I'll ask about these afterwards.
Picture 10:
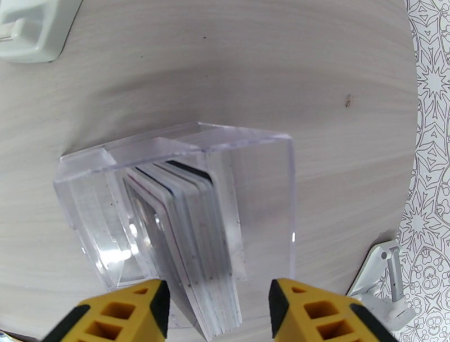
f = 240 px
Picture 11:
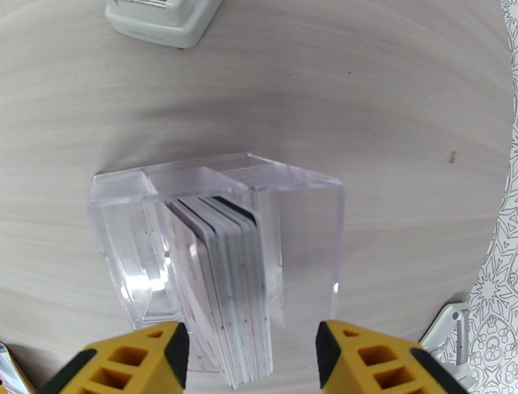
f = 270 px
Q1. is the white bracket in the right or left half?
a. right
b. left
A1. b. left

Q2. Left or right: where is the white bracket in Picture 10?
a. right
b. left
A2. a. right

